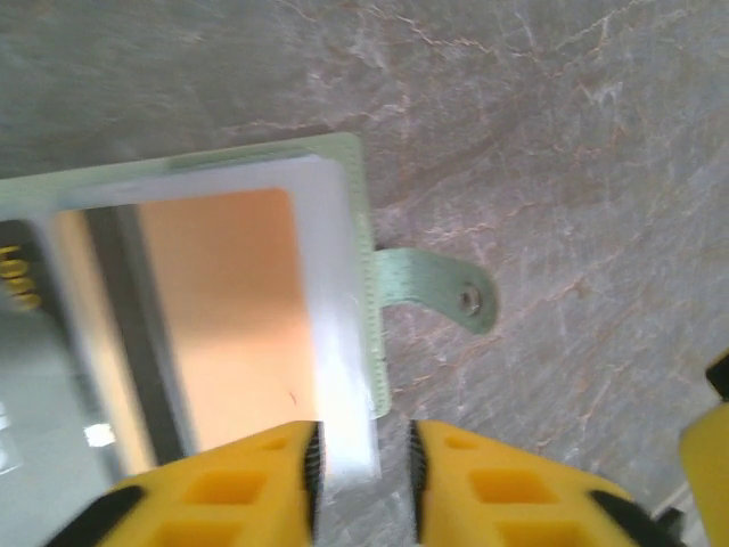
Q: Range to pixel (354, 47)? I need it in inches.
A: about 5.5 inches
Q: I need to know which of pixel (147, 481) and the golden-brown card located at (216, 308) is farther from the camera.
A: the golden-brown card located at (216, 308)
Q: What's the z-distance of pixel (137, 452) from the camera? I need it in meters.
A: about 0.119 meters
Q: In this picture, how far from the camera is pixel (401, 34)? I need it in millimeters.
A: about 148 millimeters
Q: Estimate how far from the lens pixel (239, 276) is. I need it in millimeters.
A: about 125 millimeters
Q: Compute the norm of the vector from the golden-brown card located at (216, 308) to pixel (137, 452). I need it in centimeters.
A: about 4.4 centimeters
